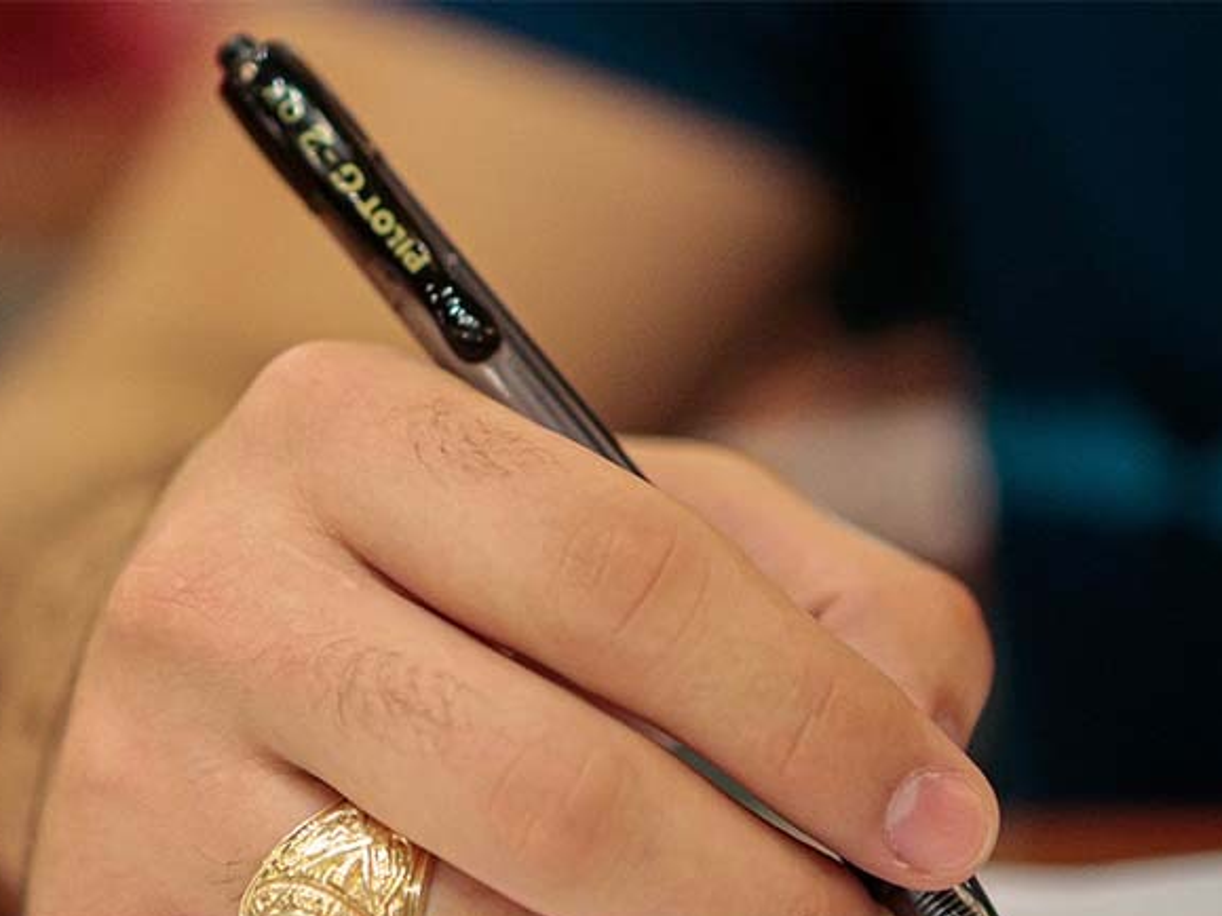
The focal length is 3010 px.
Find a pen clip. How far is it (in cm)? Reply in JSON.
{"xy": [353, 193], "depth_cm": 33.1}
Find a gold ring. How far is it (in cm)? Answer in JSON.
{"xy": [336, 914], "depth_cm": 30.6}
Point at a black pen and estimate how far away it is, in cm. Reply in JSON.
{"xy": [530, 391], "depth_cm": 31.9}
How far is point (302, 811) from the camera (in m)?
0.311
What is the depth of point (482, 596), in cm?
30.1
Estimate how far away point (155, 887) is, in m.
0.323
